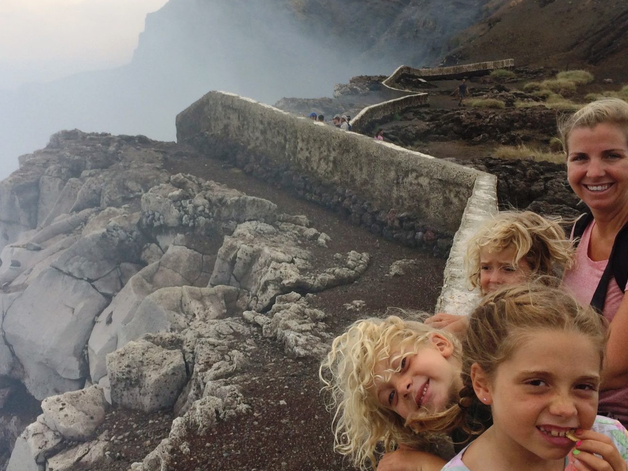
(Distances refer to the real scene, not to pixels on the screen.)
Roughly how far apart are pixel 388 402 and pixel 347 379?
171mm

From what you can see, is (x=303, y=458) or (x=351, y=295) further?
(x=351, y=295)

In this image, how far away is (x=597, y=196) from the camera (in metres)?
2.15

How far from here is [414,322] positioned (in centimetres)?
244

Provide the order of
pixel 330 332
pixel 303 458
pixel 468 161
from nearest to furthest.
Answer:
pixel 303 458
pixel 330 332
pixel 468 161

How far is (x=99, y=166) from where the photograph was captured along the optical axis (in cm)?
1572

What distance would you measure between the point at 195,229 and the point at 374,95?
9238 millimetres

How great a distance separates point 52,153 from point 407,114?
1042 cm

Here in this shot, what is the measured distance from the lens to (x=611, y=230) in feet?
7.19

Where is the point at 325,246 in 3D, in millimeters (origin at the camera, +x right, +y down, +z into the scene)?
(161, 165, 9550)

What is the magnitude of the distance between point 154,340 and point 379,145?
4568 millimetres

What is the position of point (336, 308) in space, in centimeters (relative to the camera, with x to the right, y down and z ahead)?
(26, 89, 751)

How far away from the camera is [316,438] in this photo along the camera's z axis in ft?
16.3

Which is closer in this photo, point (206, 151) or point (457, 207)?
point (457, 207)

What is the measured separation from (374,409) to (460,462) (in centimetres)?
60

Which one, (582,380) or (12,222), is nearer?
(582,380)

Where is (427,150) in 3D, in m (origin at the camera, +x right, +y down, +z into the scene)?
(2.22, -1.69, 12.09)

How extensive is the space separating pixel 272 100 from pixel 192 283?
5415 centimetres

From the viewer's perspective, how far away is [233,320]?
8.01 metres

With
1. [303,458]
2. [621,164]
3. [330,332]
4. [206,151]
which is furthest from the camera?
[206,151]

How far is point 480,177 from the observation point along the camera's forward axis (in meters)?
7.71

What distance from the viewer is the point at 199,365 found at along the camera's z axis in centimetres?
678

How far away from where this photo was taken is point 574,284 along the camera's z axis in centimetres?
228
